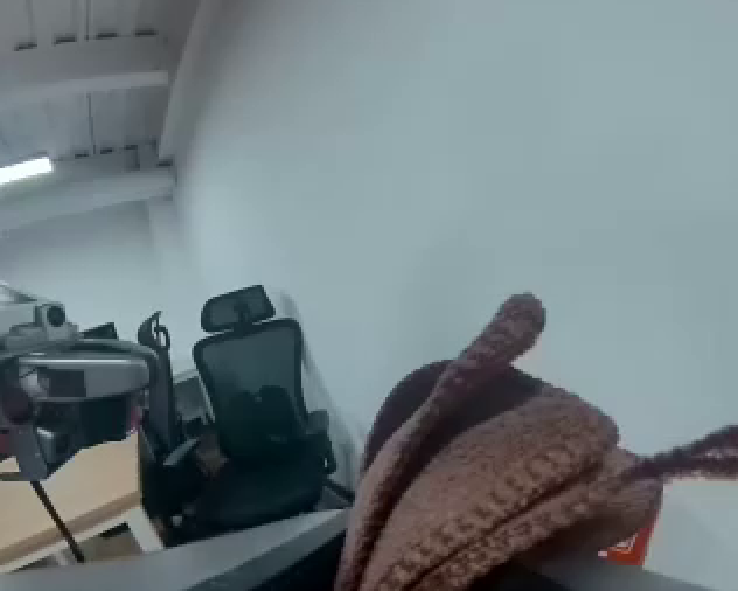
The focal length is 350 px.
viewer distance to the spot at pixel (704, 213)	38.1 centimeters
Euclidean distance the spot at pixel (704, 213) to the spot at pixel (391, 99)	68.1 centimeters
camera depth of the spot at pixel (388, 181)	86.5 centimeters
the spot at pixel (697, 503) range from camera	39.4 centimeters
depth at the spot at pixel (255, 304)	142.3 centimeters
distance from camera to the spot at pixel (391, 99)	80.2 centimeters
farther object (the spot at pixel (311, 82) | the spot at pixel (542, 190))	The spot at pixel (311, 82)
